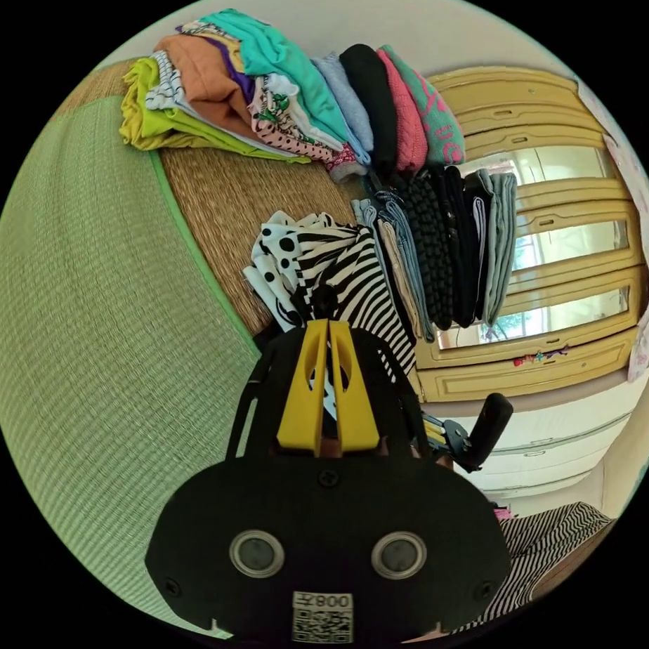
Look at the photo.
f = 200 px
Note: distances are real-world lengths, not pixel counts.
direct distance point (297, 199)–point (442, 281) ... 11.4 in
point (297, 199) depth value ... 9.4 in
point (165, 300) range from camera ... 4.4 in
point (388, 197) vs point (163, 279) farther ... point (388, 197)
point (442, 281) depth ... 13.1 in
